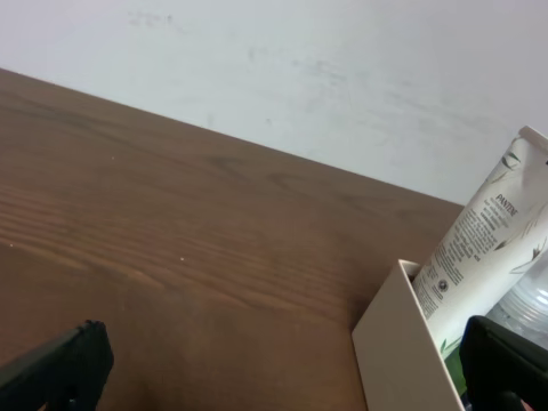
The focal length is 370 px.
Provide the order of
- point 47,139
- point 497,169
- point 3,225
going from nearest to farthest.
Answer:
point 497,169 → point 3,225 → point 47,139

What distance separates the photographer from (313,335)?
320 mm

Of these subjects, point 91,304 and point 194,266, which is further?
point 194,266

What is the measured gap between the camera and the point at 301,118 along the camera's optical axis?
23.59 inches

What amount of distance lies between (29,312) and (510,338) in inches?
11.56

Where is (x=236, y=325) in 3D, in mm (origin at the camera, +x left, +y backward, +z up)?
(30, -305, -99)

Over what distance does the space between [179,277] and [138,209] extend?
10.4cm

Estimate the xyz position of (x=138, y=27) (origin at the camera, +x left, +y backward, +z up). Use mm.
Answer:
(196, -536, 257)

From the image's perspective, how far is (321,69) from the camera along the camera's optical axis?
55.9cm

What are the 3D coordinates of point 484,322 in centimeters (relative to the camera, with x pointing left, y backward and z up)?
(-5.0, -8.7, -2.8)

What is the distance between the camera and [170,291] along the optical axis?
314 mm

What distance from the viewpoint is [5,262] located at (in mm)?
289

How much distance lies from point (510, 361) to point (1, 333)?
0.289 m

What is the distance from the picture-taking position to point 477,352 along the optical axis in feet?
0.286

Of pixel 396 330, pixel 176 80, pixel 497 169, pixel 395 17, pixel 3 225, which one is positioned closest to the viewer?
pixel 497 169

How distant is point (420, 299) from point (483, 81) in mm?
457

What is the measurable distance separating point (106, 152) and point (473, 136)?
1.838 feet

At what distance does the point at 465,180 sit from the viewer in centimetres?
65.2

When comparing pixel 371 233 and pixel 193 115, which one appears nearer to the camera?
pixel 371 233

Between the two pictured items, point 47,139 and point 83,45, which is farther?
point 83,45

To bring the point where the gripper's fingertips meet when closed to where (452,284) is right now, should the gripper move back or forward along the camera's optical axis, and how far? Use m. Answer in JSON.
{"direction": "forward", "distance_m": 0.140}

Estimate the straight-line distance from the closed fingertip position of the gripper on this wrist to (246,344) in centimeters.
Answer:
21.2

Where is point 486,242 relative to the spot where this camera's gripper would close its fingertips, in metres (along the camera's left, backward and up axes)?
(-0.130, -0.128, 0.011)

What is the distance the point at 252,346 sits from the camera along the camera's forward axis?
29.3 cm

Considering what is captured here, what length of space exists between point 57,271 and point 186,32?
0.390 metres

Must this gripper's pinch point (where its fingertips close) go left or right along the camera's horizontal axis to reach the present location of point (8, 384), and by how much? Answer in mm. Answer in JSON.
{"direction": "left", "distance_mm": 45}

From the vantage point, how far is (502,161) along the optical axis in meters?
0.230
